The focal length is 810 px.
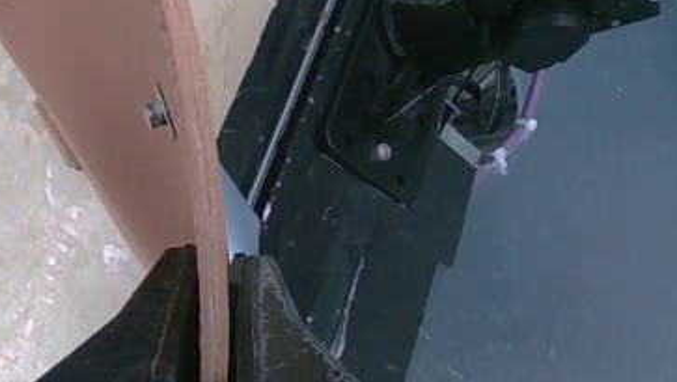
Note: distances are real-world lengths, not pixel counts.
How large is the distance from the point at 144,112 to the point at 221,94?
268mm

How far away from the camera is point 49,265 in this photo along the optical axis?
315 mm

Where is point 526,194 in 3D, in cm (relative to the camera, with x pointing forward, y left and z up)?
(52.0, -11.7, -0.1)

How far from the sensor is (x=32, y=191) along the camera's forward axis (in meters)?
0.314

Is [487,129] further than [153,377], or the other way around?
[487,129]

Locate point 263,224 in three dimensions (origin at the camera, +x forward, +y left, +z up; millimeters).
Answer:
(386, 37, -16)

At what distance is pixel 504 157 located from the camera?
1.674 feet

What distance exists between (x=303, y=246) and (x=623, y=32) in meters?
0.365

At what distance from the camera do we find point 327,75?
42.5 centimetres

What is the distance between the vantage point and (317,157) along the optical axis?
41.3 centimetres

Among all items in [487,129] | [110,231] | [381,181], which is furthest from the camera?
[487,129]

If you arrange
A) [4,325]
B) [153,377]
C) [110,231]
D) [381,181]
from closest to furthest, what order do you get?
[153,377] → [4,325] → [110,231] → [381,181]

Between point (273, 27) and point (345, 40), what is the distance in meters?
0.046

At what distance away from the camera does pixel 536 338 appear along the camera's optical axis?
1.653 ft

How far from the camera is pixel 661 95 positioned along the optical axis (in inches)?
25.79

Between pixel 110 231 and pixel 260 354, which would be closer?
pixel 260 354

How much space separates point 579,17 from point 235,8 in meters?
0.162

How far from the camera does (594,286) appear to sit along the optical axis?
1.820 feet

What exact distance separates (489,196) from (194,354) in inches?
16.25

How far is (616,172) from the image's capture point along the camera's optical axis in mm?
593

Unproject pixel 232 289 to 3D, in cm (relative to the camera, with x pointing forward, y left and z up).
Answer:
(11.8, 1.6, -1.4)

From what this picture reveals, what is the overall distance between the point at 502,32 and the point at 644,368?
302 millimetres
